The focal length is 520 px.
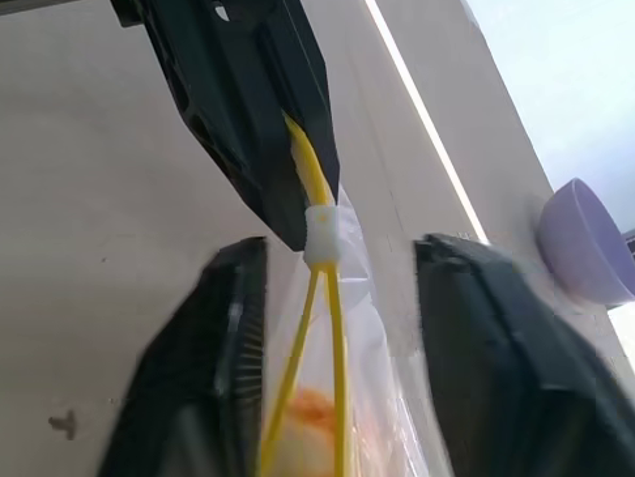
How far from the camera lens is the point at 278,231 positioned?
0.415 feet

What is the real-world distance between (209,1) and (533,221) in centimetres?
50.7

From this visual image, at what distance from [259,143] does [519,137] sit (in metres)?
0.640

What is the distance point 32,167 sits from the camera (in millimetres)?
164

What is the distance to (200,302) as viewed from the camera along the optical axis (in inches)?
2.92

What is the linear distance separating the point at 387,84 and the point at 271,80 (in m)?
0.327

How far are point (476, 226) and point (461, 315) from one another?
0.376m

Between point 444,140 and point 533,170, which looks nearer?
point 444,140

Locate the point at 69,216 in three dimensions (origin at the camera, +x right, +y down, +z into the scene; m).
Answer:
(-0.083, -0.007, 0.167)

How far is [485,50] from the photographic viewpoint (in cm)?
75.1

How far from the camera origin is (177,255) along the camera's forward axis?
0.193 meters

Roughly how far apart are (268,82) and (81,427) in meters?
0.110

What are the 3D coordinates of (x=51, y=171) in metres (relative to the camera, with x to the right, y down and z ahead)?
(-0.090, -0.023, 0.169)

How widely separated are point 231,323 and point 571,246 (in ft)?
1.603

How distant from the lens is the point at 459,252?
0.083 meters

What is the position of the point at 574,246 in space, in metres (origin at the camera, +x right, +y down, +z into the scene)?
(0.239, 0.007, 0.490)

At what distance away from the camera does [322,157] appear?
0.120 metres

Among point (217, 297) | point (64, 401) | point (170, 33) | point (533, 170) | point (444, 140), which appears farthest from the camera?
point (533, 170)

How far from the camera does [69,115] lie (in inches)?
7.19

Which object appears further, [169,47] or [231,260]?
[169,47]

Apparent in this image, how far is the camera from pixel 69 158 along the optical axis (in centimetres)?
17.6

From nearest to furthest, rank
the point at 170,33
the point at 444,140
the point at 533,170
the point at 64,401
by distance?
the point at 170,33
the point at 64,401
the point at 444,140
the point at 533,170
